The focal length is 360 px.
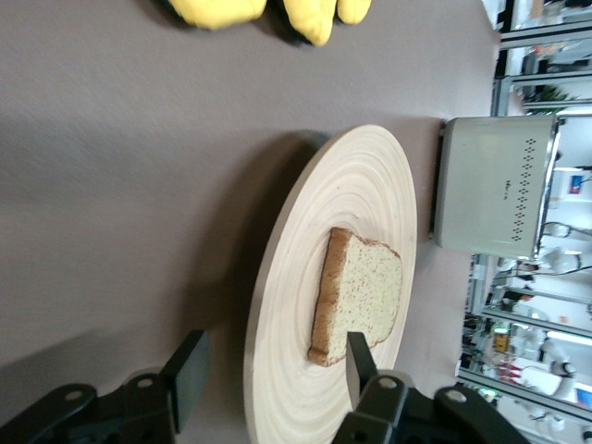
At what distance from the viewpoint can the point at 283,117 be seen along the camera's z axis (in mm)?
255

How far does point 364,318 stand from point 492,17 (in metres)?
1.04

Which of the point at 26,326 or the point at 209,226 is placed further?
the point at 209,226

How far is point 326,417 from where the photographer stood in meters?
0.34

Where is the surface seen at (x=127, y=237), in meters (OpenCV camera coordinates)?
(-0.080, 0.005, 0.167)

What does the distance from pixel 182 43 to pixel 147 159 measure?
0.06 m

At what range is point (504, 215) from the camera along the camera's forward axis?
59.4 cm

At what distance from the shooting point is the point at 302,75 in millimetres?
266

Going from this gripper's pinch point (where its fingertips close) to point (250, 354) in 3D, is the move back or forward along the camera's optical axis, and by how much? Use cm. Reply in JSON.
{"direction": "forward", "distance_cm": 3.7}

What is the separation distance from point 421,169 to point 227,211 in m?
0.44

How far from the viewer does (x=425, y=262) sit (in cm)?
67.4

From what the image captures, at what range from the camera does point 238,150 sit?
0.22m

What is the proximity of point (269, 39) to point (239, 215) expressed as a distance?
116 mm

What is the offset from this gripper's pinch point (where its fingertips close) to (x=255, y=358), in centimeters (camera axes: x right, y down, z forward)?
(-1.4, 1.3, 3.9)

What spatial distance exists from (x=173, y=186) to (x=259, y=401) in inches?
5.50

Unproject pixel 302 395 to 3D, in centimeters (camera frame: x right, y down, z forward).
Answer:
(0.3, 14.3, 30.1)

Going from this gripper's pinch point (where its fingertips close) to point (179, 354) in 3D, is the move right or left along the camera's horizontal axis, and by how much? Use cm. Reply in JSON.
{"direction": "left", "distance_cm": 3.4}

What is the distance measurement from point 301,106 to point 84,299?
0.637ft

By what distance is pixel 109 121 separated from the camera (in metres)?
0.15

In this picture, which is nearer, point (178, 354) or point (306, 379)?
point (178, 354)

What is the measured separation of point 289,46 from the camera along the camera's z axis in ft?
0.82

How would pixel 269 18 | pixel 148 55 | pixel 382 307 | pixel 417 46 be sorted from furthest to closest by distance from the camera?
pixel 417 46
pixel 382 307
pixel 269 18
pixel 148 55

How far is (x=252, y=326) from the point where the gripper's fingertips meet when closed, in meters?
0.04

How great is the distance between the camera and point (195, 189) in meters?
0.20

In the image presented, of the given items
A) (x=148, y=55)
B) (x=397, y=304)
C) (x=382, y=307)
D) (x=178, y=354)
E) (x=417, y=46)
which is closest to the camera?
(x=178, y=354)

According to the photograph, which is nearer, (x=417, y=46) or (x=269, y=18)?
(x=269, y=18)

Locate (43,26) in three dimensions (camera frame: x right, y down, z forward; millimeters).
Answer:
(-93, -73, 130)
